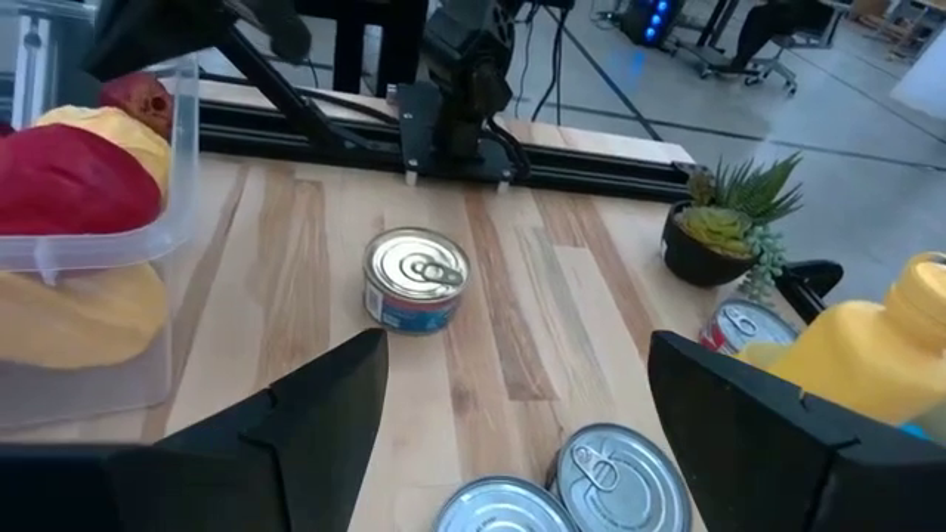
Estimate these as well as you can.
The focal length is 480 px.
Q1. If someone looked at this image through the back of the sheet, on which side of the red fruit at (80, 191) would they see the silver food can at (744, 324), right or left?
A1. left

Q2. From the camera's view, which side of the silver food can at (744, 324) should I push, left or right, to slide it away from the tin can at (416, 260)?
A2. left

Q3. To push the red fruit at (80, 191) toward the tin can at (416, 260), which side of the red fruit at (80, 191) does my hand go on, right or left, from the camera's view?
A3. left

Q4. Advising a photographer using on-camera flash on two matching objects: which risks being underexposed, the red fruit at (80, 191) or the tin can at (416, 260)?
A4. the tin can

